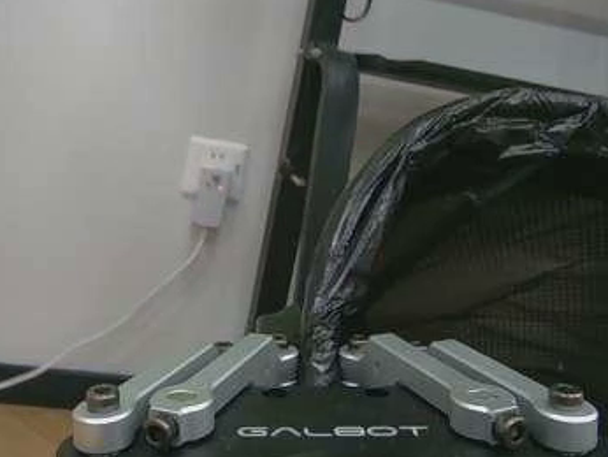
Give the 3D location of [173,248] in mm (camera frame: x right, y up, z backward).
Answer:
(-193, -29, -1011)

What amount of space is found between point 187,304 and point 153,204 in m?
0.161

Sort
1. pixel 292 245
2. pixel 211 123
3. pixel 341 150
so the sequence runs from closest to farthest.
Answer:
pixel 341 150 → pixel 292 245 → pixel 211 123

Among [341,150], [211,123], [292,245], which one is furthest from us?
[211,123]

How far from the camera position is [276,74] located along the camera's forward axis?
3.204 ft

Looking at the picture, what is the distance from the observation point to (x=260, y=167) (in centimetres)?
100.7

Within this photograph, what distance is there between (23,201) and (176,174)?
215mm

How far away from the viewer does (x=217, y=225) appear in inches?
38.62

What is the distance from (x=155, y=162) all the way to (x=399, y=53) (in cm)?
39.1

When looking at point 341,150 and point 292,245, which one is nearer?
point 341,150

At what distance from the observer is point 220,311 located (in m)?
1.052

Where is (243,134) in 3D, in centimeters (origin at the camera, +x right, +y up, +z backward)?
(-8.8, 13.6, -99.0)

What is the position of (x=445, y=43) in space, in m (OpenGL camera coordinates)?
(0.210, 0.276, -1.017)

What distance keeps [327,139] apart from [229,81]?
0.281 meters

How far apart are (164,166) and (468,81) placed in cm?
45.5

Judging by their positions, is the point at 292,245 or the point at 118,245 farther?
the point at 118,245

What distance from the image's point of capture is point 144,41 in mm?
926

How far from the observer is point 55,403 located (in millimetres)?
1027

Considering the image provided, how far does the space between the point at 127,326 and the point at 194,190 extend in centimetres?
22.9

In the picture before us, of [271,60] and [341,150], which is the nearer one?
[341,150]

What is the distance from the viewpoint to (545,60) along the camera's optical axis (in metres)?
1.058

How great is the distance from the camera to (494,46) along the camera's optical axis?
1035 mm

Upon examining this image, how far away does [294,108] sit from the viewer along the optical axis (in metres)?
0.856
